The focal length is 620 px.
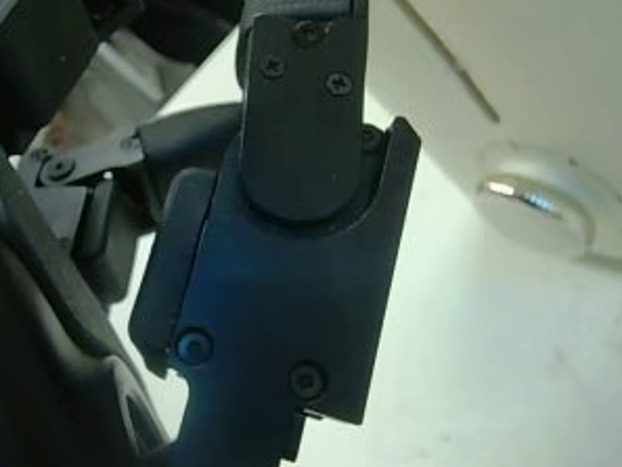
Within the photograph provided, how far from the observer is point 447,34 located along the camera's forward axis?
0.15m

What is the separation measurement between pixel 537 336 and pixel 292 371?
174mm

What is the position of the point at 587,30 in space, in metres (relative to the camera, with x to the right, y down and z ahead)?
(0.053, -0.040, 0.141)

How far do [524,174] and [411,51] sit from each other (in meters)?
0.05

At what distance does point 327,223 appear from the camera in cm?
8.1

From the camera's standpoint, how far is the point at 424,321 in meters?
0.26

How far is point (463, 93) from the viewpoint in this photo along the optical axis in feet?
0.56

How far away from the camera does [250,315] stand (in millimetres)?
76

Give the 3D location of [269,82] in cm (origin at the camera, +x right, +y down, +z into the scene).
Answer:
(-0.6, -2.0, 8.3)

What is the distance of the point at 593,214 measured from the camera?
187 millimetres

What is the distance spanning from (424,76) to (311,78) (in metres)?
0.09

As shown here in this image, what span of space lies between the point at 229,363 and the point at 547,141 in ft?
0.42

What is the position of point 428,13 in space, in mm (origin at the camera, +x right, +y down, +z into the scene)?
(25, -49, 151)

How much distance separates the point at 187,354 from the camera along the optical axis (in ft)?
0.24

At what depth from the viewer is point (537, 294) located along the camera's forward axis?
24.0 cm

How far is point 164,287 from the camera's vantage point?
7.8 cm
